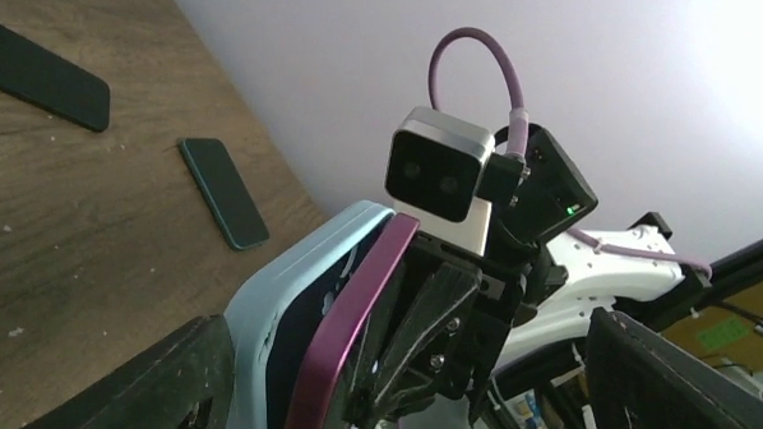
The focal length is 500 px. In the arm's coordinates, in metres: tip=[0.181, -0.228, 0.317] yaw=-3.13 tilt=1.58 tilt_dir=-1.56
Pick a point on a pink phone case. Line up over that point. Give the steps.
Pink phone case: pixel (325, 358)
Spot straight below the gripper: (343, 380)
Offset right in the picture: about -0.007 m
Offset up in the picture: about -0.001 m
Picture right, in the arm's axes = (cos(yaw), sin(yaw)) = (cos(-3.13), sin(-3.13)) = (-1.000, -0.012)
Picture up, in the arm's axes = (-sin(yaw), cos(yaw)) = (0.012, -1.000)
Move = offset right * picture right + offset up * picture up = -0.007 * (-1.000, -0.012) + (-0.001) * (0.012, -1.000) = (0.007, 0.001) m
Target = tip + move = (0.181, -0.228) + (0.007, 0.001) = (0.188, -0.227) m
Distance to move = sqrt(0.007^2 + 0.001^2) = 0.007 m
Lined up before the move (within 0.02 m)? 0.007 < 0.02, so yes
